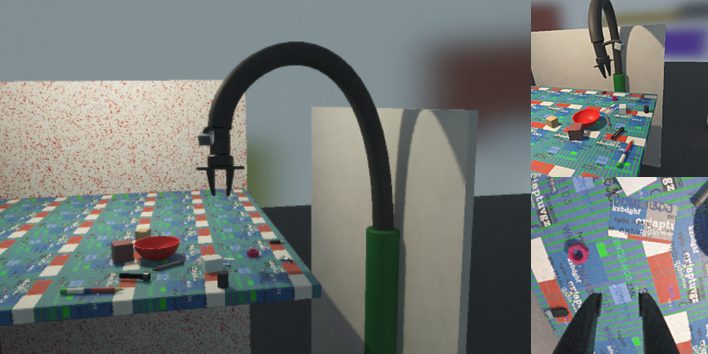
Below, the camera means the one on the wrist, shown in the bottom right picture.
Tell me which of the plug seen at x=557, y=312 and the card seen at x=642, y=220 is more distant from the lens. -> The plug
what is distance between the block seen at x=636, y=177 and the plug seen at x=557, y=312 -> ~24.3 cm
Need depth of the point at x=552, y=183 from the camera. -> ~26.8 cm
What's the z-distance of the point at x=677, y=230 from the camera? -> ~28.1 cm
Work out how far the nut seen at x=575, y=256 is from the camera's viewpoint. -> ~30.2 cm
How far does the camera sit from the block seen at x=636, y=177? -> ~23.0 cm
